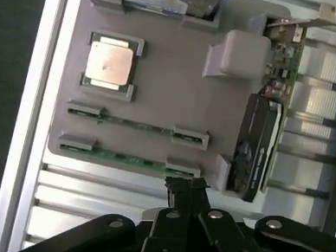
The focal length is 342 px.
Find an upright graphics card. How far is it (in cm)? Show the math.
Location: (255, 140)
Endpoints: (241, 197), (269, 99)
Apparent size = √((269 − 241)² + (197 − 99)²) = 102 px
Actual size ≈ 8.9 cm
Distance from the camera = focal length × actual size / apparent size = 342 × 8.9 / 102 = 29.8 cm
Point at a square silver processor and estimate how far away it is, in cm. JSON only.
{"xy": [110, 64], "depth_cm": 34.1}
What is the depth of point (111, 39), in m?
0.343
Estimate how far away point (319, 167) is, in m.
0.374
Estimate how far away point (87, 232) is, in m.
0.094
